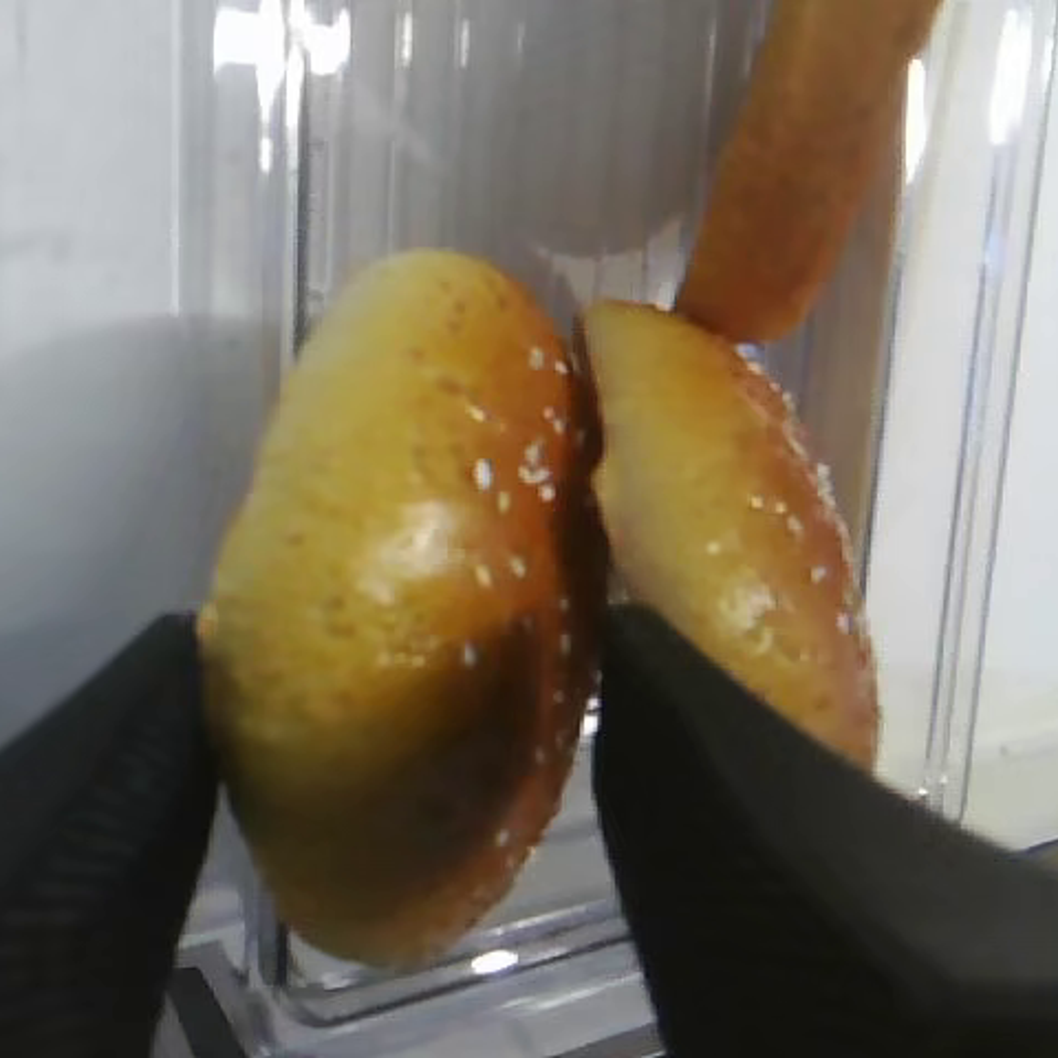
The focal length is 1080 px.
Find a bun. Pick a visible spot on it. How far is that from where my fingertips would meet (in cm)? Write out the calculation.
Where the fingertips would meet: at (406, 727), depth: about 12.1 cm
Bun: at (402, 638), depth: about 10.8 cm
Ahead = object depth - fingertip depth = 10.8 - 12.1 = -1.3 cm
Right of the fingertips: about -0.1 cm
Down from the fingertips: about -1.2 cm
Distance = sqrt(ahead^2 + right^2 + down^2) = sqrt((-1.3)^2 + (-0.1)^2 + (-1.2)^2) = 1.8 cm
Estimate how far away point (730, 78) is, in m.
0.208
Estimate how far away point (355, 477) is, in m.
0.109
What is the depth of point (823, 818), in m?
0.075
